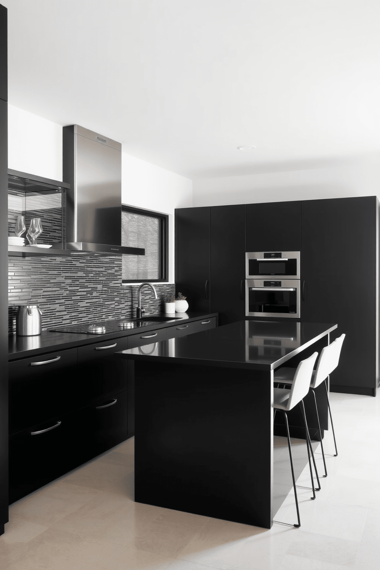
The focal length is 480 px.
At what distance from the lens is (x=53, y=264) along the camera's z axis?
157 inches

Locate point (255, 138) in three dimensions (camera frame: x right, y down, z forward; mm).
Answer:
(622, -1396, 4605)

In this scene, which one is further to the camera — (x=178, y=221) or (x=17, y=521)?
(x=178, y=221)

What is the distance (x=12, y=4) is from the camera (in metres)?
2.32

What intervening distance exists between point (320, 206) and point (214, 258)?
1399 millimetres

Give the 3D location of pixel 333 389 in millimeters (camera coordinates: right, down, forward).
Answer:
(1596, 1168, 5391)

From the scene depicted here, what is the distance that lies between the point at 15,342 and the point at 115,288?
179 centimetres

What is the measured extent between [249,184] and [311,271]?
155cm

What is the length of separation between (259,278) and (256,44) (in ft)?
10.7

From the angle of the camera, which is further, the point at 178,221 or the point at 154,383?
the point at 178,221

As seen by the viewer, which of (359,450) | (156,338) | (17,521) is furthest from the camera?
(156,338)

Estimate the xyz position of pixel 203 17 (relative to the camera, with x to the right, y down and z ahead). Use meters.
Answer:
(0.07, -1.36, 2.46)

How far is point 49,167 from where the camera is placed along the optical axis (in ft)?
12.9

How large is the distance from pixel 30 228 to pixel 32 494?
174 cm

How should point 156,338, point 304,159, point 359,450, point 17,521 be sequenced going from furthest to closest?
point 304,159
point 156,338
point 359,450
point 17,521

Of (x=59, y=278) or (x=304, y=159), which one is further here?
(x=304, y=159)

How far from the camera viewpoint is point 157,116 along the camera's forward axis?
395cm

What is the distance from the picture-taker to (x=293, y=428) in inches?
149

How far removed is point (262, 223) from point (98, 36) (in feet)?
11.0

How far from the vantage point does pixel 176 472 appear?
2.66m

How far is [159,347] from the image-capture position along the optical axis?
9.09 feet

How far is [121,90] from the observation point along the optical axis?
338cm

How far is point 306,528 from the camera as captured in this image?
2473mm
